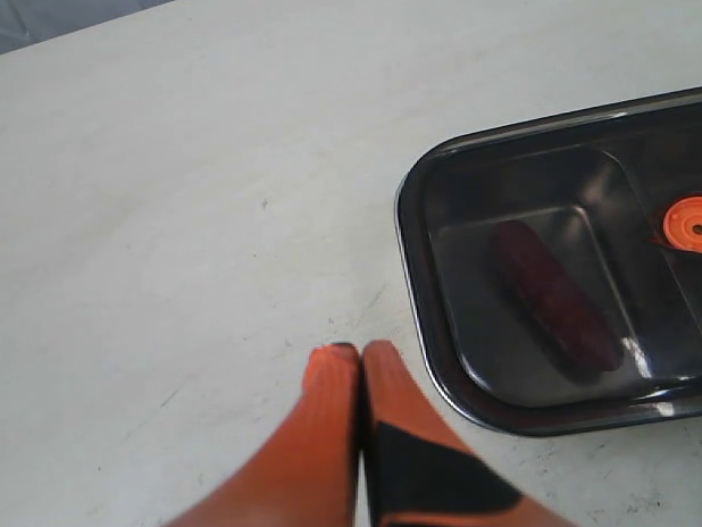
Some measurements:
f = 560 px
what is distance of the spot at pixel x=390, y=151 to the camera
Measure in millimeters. The camera is 379 millimeters from the spot at pixel x=390, y=151.
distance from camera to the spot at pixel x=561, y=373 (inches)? I'd say 11.7 inches.
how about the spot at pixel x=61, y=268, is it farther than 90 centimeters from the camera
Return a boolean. False
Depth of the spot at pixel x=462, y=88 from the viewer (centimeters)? Its depth is about 39.6 centimeters.
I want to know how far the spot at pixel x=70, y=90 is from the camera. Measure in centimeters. 44.0 centimeters.
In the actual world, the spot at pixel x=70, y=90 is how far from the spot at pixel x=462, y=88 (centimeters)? I'd say 30.4 centimeters.
